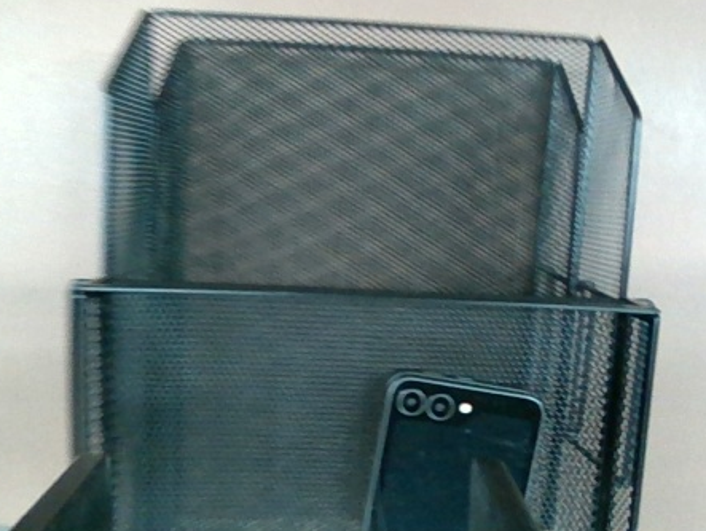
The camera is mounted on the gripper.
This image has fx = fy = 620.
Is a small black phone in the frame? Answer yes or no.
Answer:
yes
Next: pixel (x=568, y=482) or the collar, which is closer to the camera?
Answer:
The camera can't see the collar from here.
